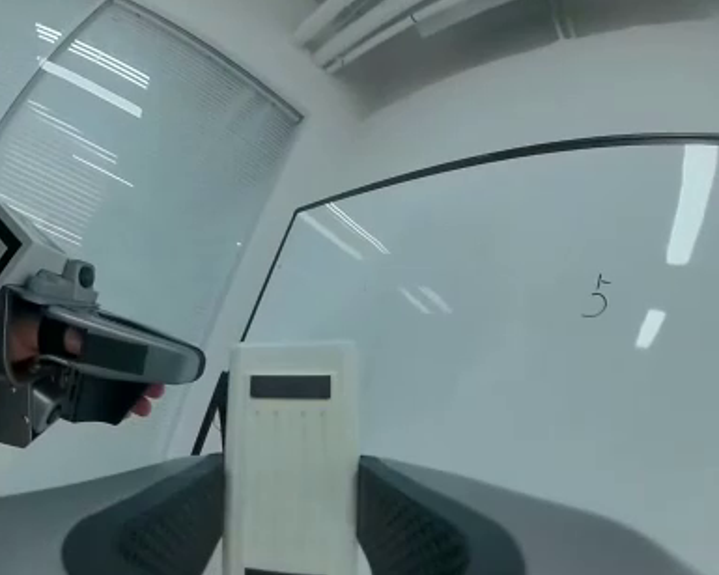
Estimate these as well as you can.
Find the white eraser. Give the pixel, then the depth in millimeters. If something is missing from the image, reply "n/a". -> 292,471, 94 mm
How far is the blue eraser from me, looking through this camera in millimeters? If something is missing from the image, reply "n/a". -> n/a
